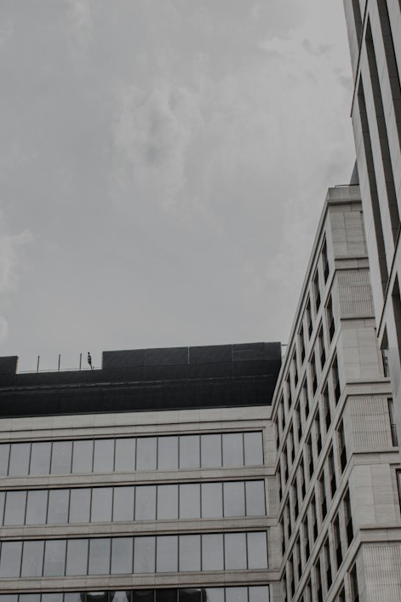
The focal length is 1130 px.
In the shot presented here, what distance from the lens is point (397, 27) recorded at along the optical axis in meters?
29.1

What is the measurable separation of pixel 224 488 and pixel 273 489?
2749 millimetres

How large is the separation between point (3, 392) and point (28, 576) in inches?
484

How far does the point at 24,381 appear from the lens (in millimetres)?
69402

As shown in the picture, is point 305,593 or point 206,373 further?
point 206,373

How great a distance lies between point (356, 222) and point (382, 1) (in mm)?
18779

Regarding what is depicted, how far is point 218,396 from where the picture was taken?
220 ft

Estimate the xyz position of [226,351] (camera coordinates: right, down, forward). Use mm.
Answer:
(1650, 3191, 72348)

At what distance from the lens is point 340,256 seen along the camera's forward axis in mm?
49081

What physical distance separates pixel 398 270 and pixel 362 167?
22.4ft

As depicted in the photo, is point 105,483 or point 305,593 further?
point 105,483

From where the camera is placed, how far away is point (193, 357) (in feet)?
236

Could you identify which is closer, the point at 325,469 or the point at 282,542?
the point at 325,469

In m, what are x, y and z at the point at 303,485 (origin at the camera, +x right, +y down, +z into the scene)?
(4.87, 8.78, 54.44)

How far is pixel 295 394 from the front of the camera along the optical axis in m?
58.1

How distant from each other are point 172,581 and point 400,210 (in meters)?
34.9

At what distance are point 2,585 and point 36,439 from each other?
8.92 m

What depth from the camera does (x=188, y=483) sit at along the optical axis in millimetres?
62584

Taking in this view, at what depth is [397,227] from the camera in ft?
98.2

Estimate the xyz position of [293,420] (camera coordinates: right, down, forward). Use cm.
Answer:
(470, 608, 5833)

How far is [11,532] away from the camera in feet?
202
